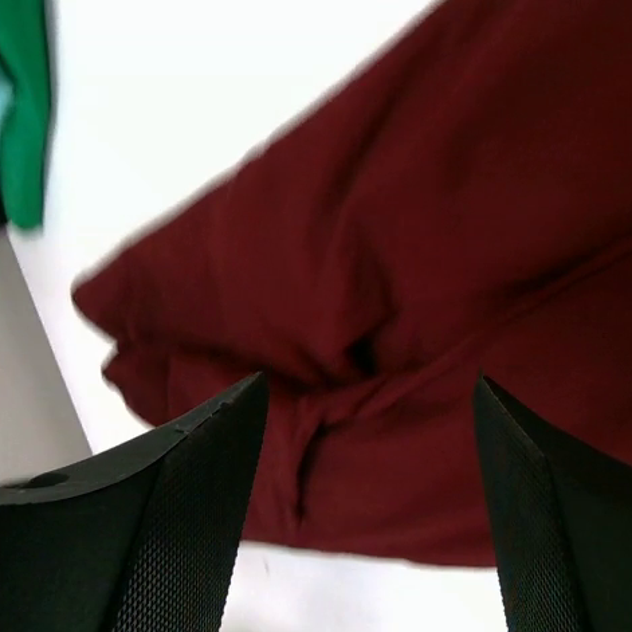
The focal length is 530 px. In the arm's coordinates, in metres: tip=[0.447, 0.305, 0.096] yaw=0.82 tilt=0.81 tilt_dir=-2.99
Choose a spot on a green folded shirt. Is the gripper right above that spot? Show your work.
Green folded shirt: at (18, 108)
Going straight down, the gripper lands at: (486, 316)
Offset right in the image ≈ -0.362 m
Offset up in the image ≈ 0.067 m
Image right, in the arm's axes = (cos(yaw), sin(yaw)) = (cos(0.82), sin(0.82)) = (0.682, 0.731)
Image up, in the arm's axes = (-sin(yaw), cos(yaw)) = (-0.731, 0.682)
Move = offset right × image right + offset up × image up = -0.362 × (0.682, 0.731) + 0.067 × (-0.731, 0.682) = (-0.296, -0.219) m
Goal = tip + move = (0.447, 0.305) + (-0.296, -0.219) = (0.151, 0.086) m
Length of the move = √((-0.296)² + (-0.219)²) = 0.368 m
Lined up (within 0.02 m)? 0.368 ≥ 0.02, so no
